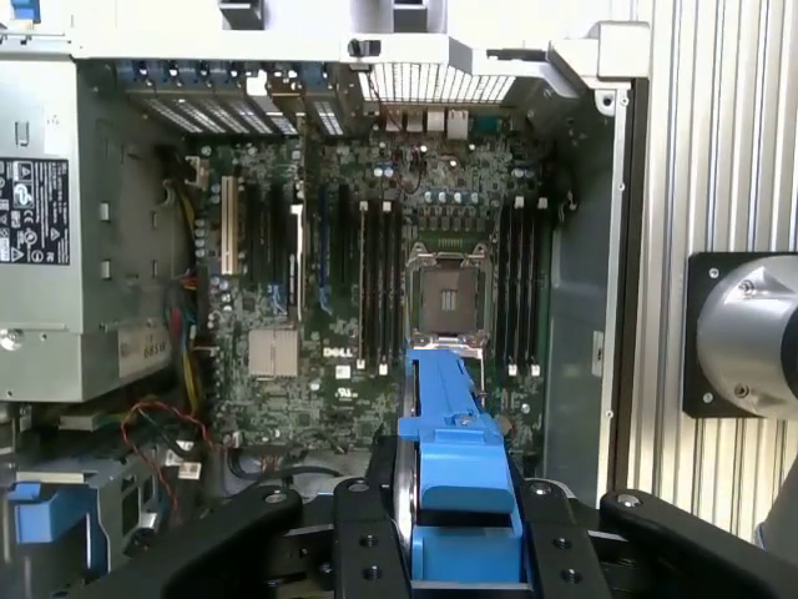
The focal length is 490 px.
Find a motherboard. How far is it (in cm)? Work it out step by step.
Location: (350, 252)
Endpoints: (199, 305), (548, 289)
Size in pixels = √((548 - 199)² + (305 - 289)²) = 349 px
Physical size ≈ 31.9 cm
Depth = focal length · physical size / size in pixels = 490 · 31.9 / 349 = 44.8 cm
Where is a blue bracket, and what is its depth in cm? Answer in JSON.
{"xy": [464, 468], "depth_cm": 9.9}
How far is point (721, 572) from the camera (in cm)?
8.2
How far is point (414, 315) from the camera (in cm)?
44.9
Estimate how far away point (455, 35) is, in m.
0.447
